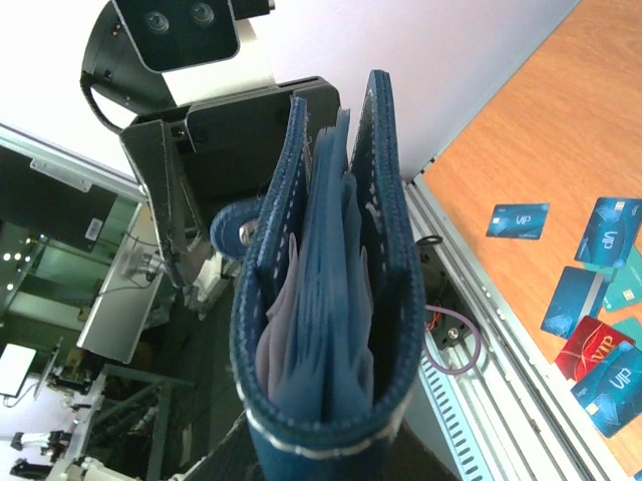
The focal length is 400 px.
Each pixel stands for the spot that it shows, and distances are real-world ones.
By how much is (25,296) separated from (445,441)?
4919mm

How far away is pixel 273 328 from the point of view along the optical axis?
6.1 centimetres

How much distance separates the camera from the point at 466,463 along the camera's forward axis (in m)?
0.060

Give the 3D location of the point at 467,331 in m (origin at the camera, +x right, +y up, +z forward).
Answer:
(0.212, -0.132, 0.556)

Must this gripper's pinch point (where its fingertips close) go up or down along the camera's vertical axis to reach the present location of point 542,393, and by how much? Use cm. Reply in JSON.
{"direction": "down", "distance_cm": 14.7}

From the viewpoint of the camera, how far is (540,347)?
0.472 meters

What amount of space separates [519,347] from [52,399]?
3.587m

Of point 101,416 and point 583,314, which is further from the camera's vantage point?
point 101,416

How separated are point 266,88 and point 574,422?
46.0 cm

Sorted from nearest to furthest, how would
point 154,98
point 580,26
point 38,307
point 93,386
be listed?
point 154,98, point 580,26, point 93,386, point 38,307

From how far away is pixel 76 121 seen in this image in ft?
2.252

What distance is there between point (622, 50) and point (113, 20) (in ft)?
2.057

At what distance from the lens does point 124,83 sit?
237mm

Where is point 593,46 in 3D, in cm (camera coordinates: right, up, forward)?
(40.2, 27.9, 57.0)

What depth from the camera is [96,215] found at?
0.838 m

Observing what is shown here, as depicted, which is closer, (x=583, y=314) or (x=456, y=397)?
(x=456, y=397)

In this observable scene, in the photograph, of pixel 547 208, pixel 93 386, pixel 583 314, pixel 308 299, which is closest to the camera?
pixel 308 299

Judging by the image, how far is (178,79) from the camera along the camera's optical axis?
18.7 cm

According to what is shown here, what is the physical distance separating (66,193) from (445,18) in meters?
0.808

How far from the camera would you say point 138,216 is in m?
0.939

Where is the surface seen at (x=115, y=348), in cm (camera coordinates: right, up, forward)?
(-46.3, -25.3, 89.5)

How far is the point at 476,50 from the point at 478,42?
0.014 metres

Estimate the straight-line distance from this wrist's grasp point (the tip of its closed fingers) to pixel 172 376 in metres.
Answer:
4.525

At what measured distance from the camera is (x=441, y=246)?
0.669 m

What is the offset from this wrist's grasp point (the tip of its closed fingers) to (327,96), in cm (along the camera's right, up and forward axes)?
(0.4, 9.7, 8.1)

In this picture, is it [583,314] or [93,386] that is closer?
[583,314]

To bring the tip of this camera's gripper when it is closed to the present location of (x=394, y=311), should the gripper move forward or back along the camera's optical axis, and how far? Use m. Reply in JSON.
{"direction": "back", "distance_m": 0.032}
